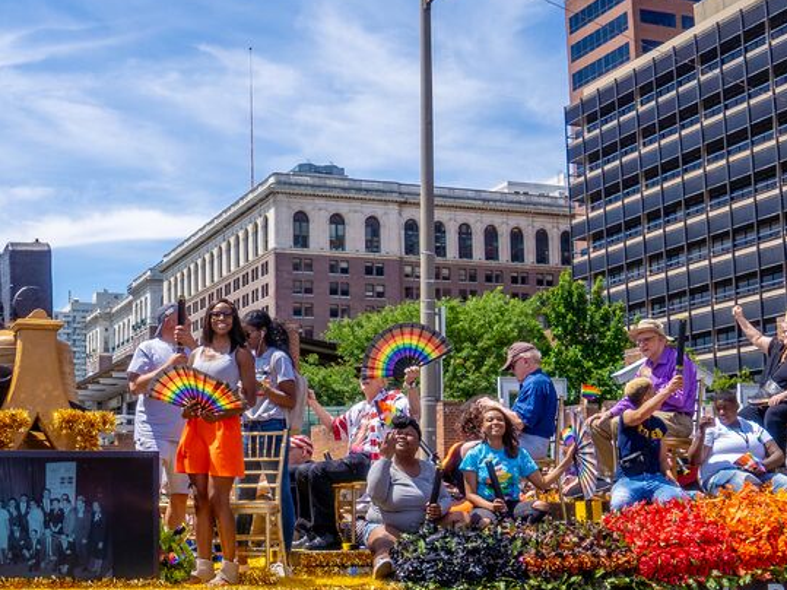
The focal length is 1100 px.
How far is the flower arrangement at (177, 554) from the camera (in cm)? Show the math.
Edges: (181, 526), (181, 581)
Actual size ≈ 36.2 cm
Size in the image = 581 - 526 = 55 px
Distance from the camera = focal length * actual size / size in the image = 1100 * 36.2 / 55 = 724.0 cm
